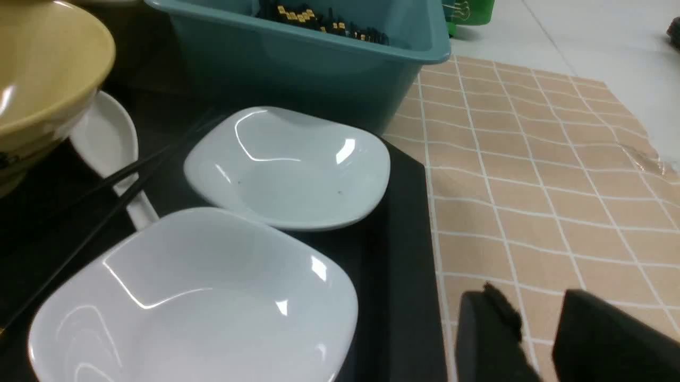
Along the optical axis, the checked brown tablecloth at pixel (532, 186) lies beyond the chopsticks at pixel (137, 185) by 11 centimeters.
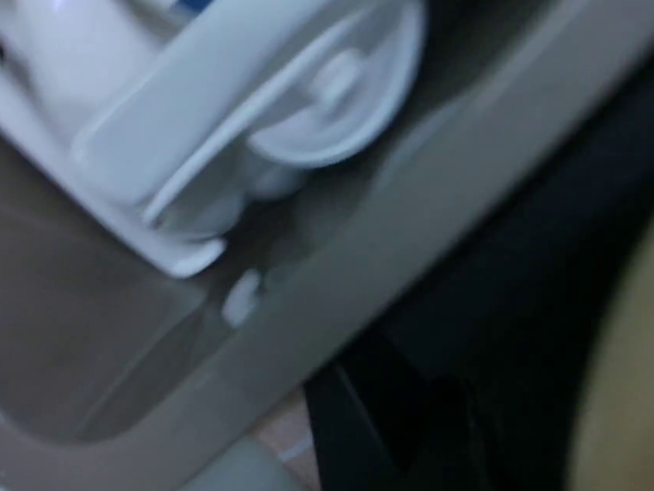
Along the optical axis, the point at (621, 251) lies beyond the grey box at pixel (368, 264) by 9 centimeters.
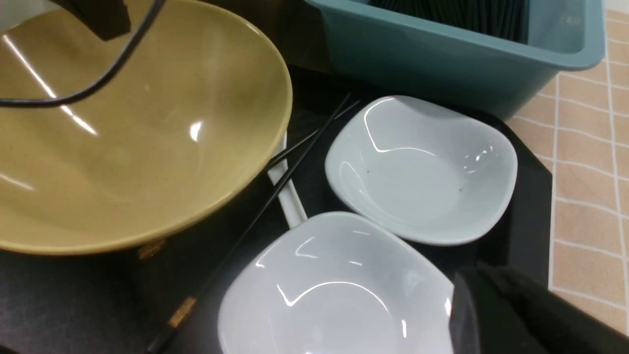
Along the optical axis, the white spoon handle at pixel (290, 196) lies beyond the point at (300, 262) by 5 centimeters.
